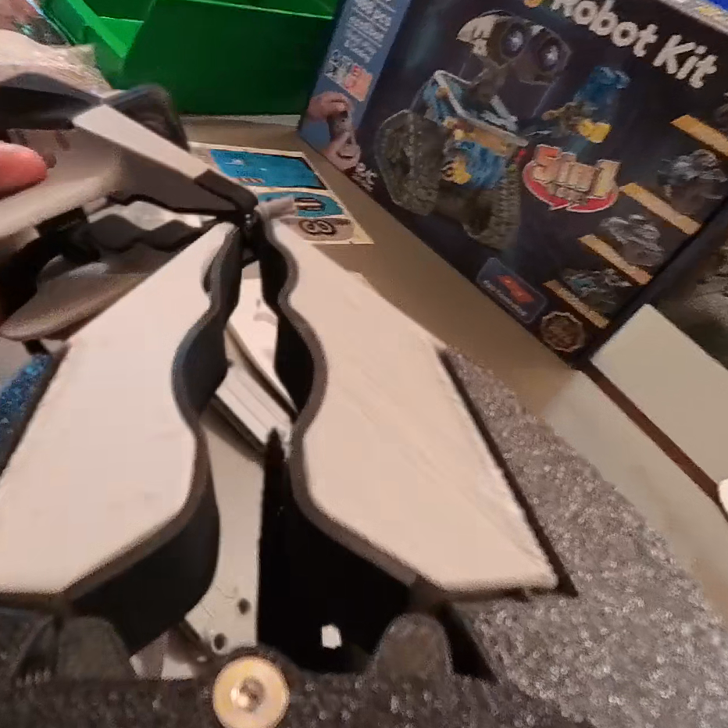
Which is further off, the dark kit box near (564, 177) or the spot at pixel (232, 330)? Tell me briefly.
That's the dark kit box near (564, 177).

Give me the depth of the green bin near (182, 23). Tell me briefly.
Roughly 42.8 centimetres from the viewpoint.

The spot at pixel (723, 718) — depth? Tell me briefly.
Roughly 6.4 centimetres from the viewpoint.

